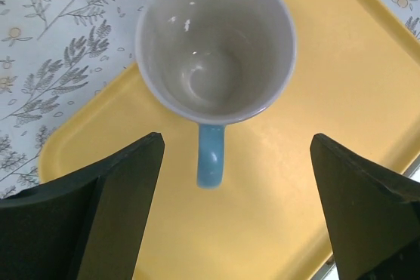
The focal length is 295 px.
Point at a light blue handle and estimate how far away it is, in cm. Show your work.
Location: (211, 155)
Opposite edges: (198, 155), (222, 157)
Apparent span = sqrt((222 - 198)**2 + (157 - 155)**2) = 24 px
True span ~ 1.2 cm
Distance = focal length * true span / apparent span = 295 * 1.2 / 24 = 14.8 cm
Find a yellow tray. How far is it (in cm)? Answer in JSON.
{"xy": [340, 106], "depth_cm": 25.6}
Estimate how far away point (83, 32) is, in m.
0.243
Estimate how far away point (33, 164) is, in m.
0.229
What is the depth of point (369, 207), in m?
0.083
